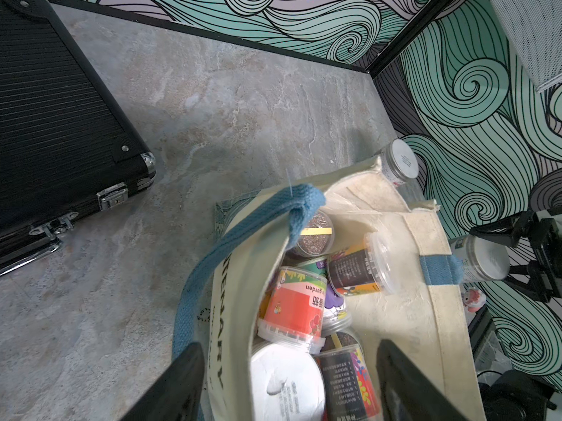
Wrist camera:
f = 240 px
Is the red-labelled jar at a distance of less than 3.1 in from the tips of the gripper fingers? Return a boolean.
False
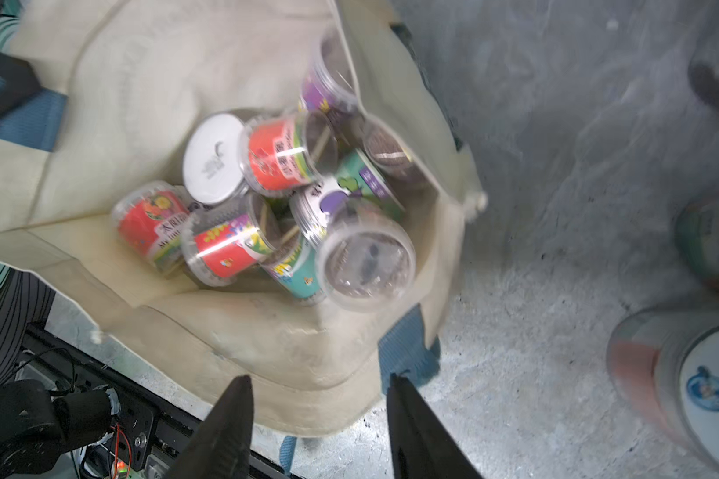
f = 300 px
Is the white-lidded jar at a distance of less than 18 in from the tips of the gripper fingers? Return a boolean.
True
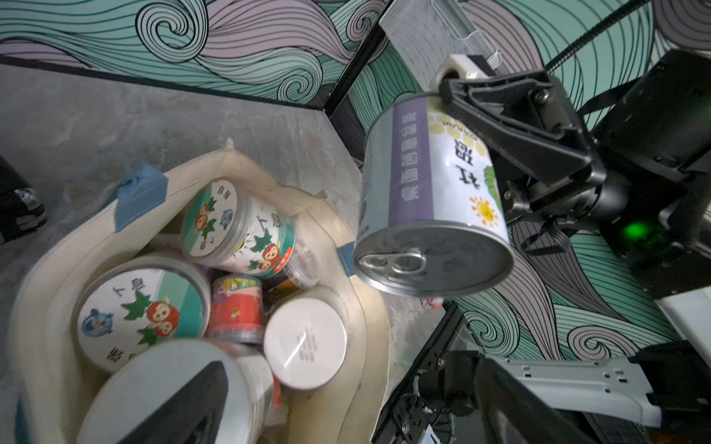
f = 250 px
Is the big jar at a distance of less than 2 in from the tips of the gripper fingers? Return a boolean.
False
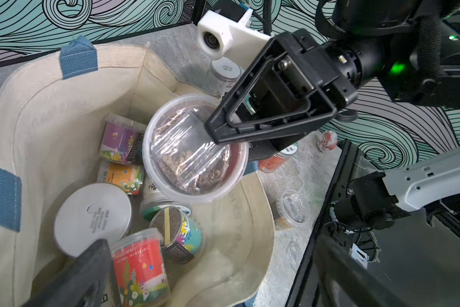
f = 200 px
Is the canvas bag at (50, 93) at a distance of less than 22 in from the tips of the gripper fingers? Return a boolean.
True
